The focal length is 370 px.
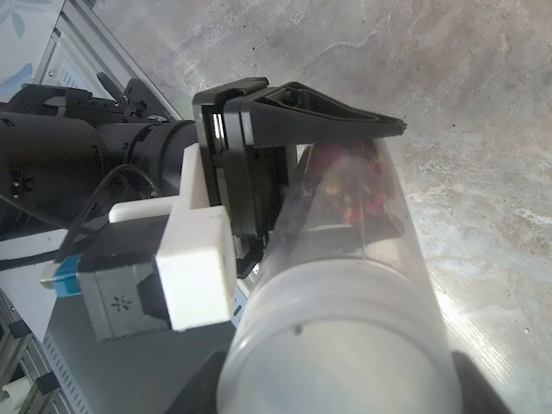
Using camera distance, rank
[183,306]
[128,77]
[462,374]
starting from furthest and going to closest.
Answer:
[128,77], [183,306], [462,374]

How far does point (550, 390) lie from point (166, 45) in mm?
563

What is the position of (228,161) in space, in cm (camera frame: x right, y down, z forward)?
(-2.2, -2.2, 19.3)

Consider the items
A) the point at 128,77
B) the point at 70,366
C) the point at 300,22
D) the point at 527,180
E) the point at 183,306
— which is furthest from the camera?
the point at 70,366

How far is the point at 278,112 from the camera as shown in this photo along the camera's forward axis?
7.24 inches

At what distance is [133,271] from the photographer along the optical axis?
0.14 meters

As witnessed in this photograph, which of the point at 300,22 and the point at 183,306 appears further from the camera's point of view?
the point at 300,22

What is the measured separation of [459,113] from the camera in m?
0.31

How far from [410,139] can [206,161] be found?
0.22 metres

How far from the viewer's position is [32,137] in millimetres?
207

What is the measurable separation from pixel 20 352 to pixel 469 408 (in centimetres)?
88.1

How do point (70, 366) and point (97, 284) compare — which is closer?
point (97, 284)

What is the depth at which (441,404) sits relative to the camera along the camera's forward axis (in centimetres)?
7.8

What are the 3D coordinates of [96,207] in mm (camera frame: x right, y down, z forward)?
(-92, -2, 220)

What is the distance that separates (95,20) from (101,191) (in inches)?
19.20

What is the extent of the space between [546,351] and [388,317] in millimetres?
318

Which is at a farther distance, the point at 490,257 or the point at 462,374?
the point at 490,257

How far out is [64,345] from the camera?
0.71 m

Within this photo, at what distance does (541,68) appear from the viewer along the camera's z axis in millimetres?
266

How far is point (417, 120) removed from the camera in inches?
13.09

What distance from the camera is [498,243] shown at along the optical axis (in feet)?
1.00

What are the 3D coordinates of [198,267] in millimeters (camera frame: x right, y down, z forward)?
(-25, 18, 138)
